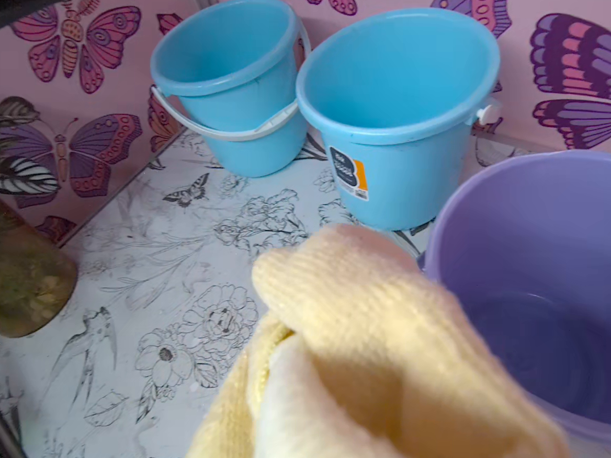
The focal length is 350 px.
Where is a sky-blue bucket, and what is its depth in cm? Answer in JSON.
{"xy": [222, 60], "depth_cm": 57.6}
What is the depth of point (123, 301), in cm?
53.6
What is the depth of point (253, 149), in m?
0.542
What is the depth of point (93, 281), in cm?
56.9
